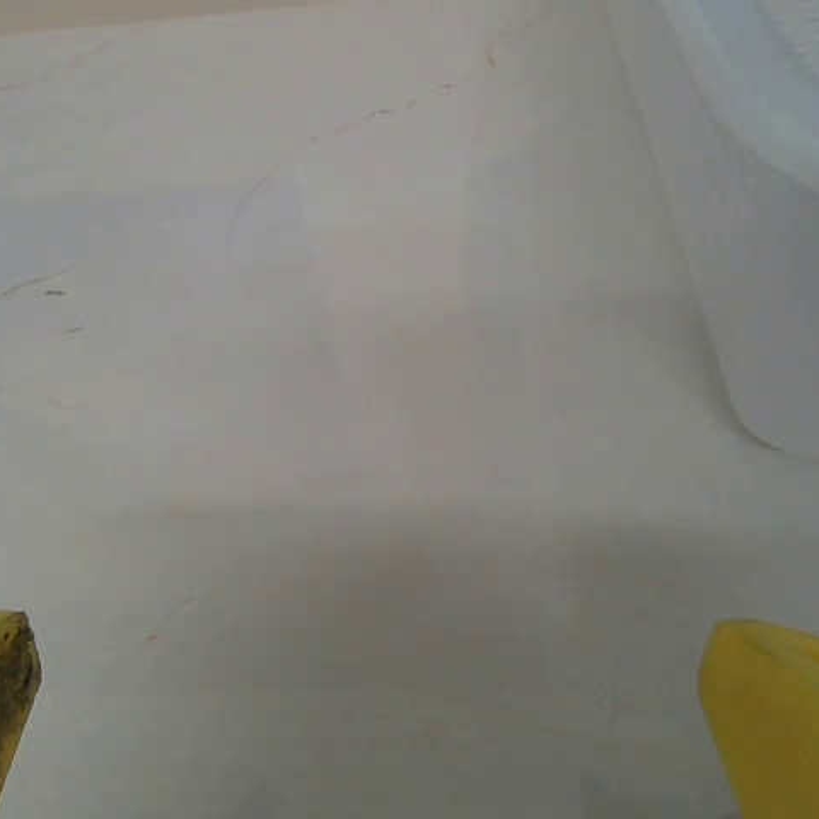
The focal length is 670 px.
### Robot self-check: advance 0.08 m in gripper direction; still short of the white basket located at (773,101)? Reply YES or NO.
NO

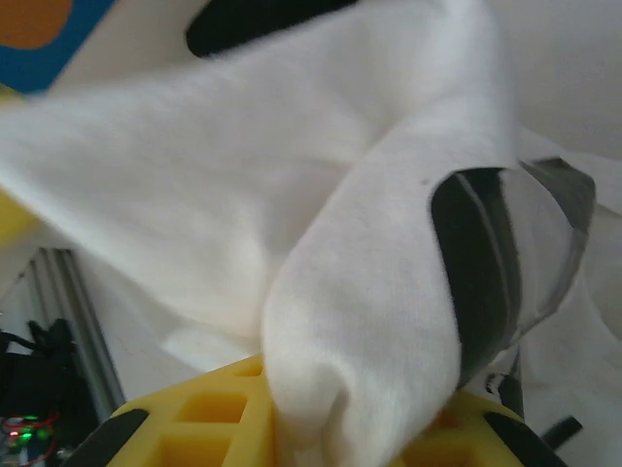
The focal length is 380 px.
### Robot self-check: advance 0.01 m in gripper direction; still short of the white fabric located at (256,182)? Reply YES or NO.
YES

